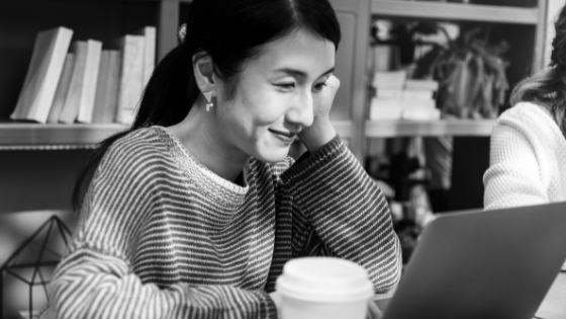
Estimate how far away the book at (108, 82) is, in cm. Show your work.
Opposite edges: (113, 49), (102, 123)
Physical size ≈ 22.6 cm
Size in the image = √((113 - 102)² + (123 - 49)²) = 75 px
Focal length ≈ 750 px
Depth = focal length × physical size / size in the image = 750 × 22.6 / 75 = 226.0 cm
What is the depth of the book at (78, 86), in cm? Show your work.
Opposite edges: (90, 39), (73, 122)
Physical size ≈ 25.2 cm
Size in the image = √((90 - 73)² + (122 - 39)²) = 85 px
Depth = focal length × physical size / size in the image = 750 × 25.2 / 85 = 222.4 cm
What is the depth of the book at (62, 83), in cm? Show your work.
Opposite edges: (73, 52), (52, 123)
Physical size ≈ 21.7 cm
Size in the image = √((73 - 52)² + (123 - 52)²) = 74 px
Depth = focal length × physical size / size in the image = 750 × 21.7 / 74 = 219.9 cm
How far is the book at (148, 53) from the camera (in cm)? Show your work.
Opposite edges: (146, 26), (145, 87)
Physical size ≈ 18.7 cm
Size in the image = √((146 - 145)² + (87 - 26)²) = 61 px
Depth = focal length × physical size / size in the image = 750 × 18.7 / 61 = 229.9 cm
